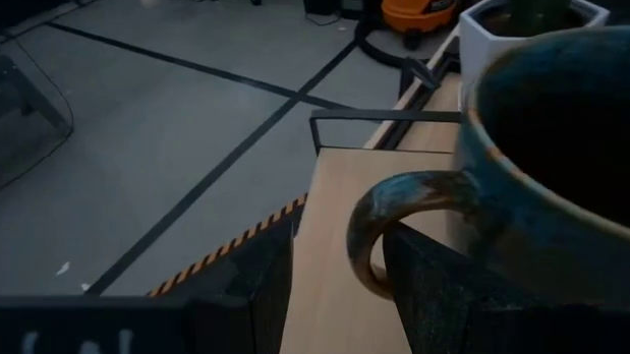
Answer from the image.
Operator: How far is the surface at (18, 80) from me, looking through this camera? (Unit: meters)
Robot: Around 1.85 m
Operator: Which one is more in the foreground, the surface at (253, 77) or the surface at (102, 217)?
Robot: The surface at (102, 217)
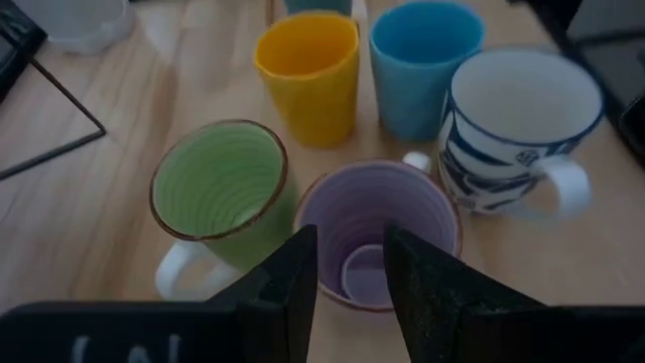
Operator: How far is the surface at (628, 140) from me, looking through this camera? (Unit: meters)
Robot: Around 0.28 m
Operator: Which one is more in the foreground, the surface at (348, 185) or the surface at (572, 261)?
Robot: The surface at (348, 185)
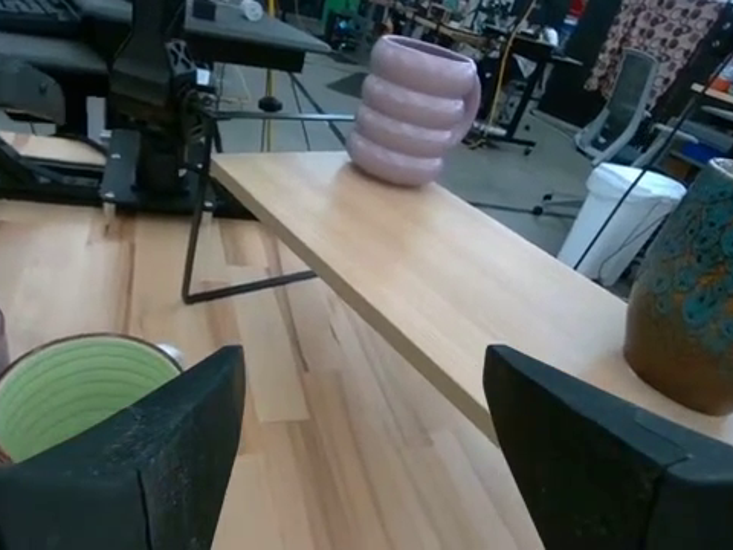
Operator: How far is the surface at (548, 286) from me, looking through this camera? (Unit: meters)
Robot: Around 0.35 m
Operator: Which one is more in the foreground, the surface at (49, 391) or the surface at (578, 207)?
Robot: The surface at (49, 391)
